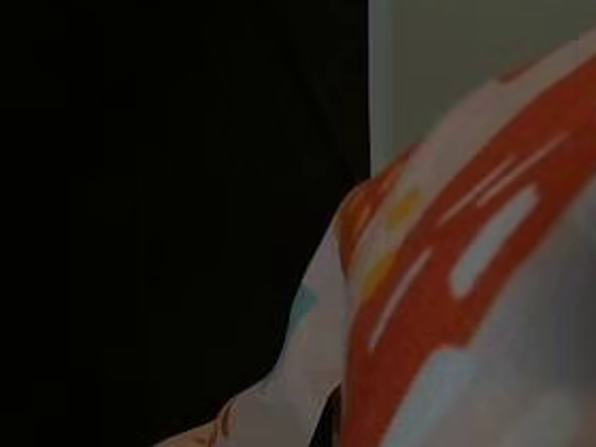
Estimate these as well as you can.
How far are the surface at (x=563, y=422) and the surface at (x=475, y=322) from each other? [centimeters] A rough figure will do.
1 cm
How far from the camera would you say the surface at (x=556, y=171) is? [centimeters] A rough figure will do.
6 cm
Find the depth of the surface at (x=563, y=422). [centimeters] A rough figure will do.
6 cm
depth of the surface at (x=528, y=233)
[centimeters] A rough figure will do.
6 cm
If I'm looking through this camera, how far away is the surface at (x=499, y=245)? [centimeters] A rough figure will do.
6 cm
